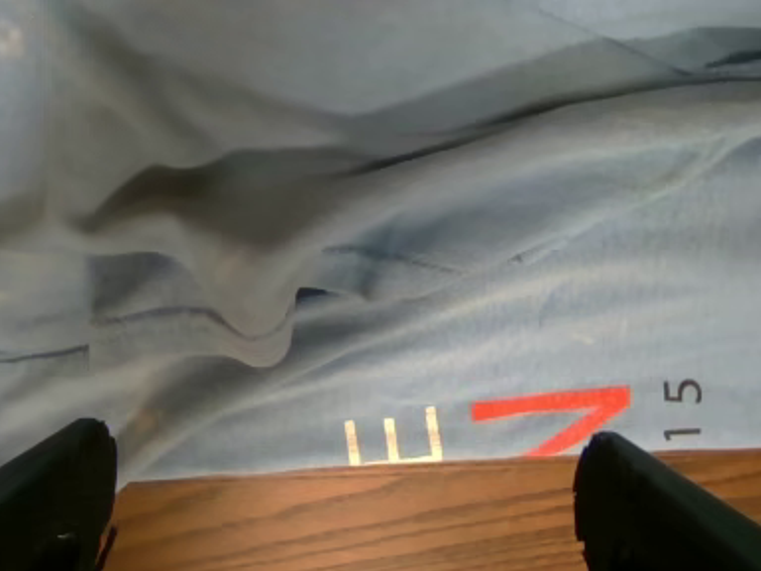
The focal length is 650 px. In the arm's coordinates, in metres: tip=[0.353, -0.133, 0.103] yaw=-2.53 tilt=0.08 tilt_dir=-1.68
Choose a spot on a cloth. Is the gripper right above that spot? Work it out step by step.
Cloth: at (351, 175)
Where the gripper would land: (329, 216)
Offset right in the picture ≈ 0.007 m
Offset up in the picture ≈ 0.011 m
Picture right, in the arm's axes = (cos(yaw), sin(yaw)) = (cos(-2.53), sin(-2.53)) = (-0.819, -0.574)
Picture up, in the arm's axes = (-sin(yaw), cos(yaw)) = (0.574, -0.819)
Move = offset right × picture right + offset up × picture up = 0.007 × (-0.819, -0.574) + 0.011 × (0.574, -0.819) = (0.001, -0.013) m
Goal = tip + move = (0.353, -0.133) + (0.001, -0.013) = (0.354, -0.146) m
Length of the move = √(0.001² + (-0.013)²) = 0.013 m
Lined up (within 0.02 m)? 0.013 < 0.02, so yes
